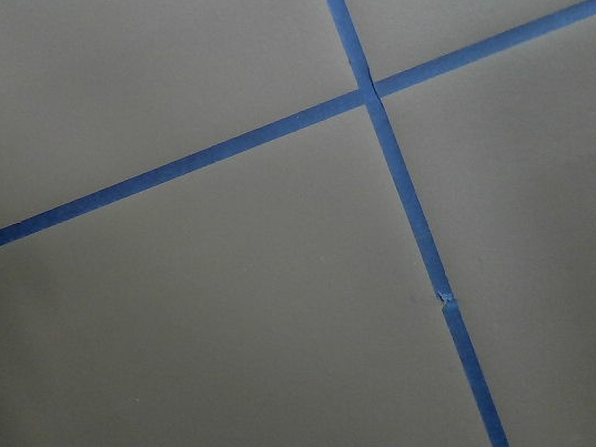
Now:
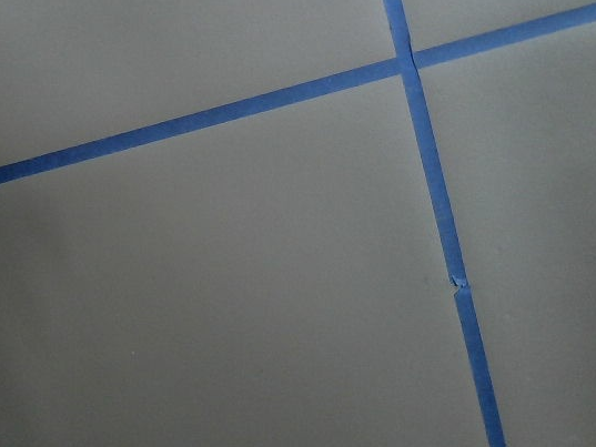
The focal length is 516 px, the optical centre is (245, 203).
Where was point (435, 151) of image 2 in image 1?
[407, 173]
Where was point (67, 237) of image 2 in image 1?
[62, 294]
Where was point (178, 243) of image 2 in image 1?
[170, 288]
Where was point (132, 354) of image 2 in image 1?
[137, 401]
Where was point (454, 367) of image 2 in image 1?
[451, 380]
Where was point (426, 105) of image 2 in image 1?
[393, 131]
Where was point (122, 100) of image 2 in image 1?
[102, 156]
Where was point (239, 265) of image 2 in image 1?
[231, 303]
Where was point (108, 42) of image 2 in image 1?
[83, 103]
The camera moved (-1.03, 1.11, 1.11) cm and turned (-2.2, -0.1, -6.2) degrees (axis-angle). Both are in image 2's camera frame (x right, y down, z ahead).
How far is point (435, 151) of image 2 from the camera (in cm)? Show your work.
In image 1: (407, 173)
Lens distortion: small
Corrected for the turn = (407, 173) rotated by (2.2, 0.1, 6.2) degrees = (412, 171)
Disparity in x = 412 - 435 = -23 px
Pixels from centre = 412 - 245 = 167 px
Depth = (focal length * move right - pixels from centre * move ahead) / disparity = (516 * (-1.03) - 167 * 1.11) / (-23) = (-531.48 - 185.37) / (-23) = -716.85 / (-23) = 31.2 cm
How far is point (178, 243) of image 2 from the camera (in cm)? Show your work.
In image 1: (170, 288)
Lens distortion: small
Corrected for the turn = (170, 288) rotated by (2.2, 0.1, 6.2) degrees = (164, 259)
Disparity in y = 259 - 243 = 16 px
Pixels from centre = 259 - 203 = 56 px
Depth = (focal length * move down - pixels from centre * move ahead) / disparity = (516 * 1.11 - 56 * 1.11) / 16 = (572.76 - 62.16) / 16 = 510.6 / 16 = 31.9 cm
